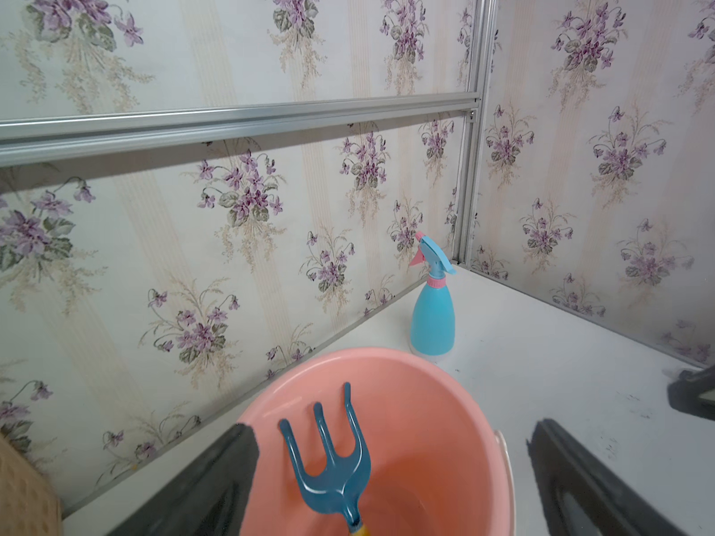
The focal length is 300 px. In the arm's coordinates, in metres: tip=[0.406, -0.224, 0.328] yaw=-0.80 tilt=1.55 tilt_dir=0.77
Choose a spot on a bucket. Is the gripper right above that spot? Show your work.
Bucket: at (437, 490)
Where the gripper would land: below the picture
Offset right in the picture ~ 0.042 m
Offset up in the picture ~ 0.115 m
Picture right, in the arm's axes = (cos(yaw), sin(yaw)) = (cos(-0.80), sin(-0.80)) = (0.697, -0.717)
Picture up, in the arm's axes = (-sin(yaw), cos(yaw)) = (0.717, 0.697)
Move = offset right * picture right + offset up * picture up = 0.042 * (0.697, -0.717) + 0.115 * (0.717, 0.697) = (0.112, 0.050) m
Goal = tip + move = (0.406, -0.224) + (0.112, 0.050) = (0.518, -0.174) m
Length of the move = sqrt(0.112**2 + 0.050**2) = 0.123 m
Lined up (within 0.02 m)? 0.123 >= 0.02, so no
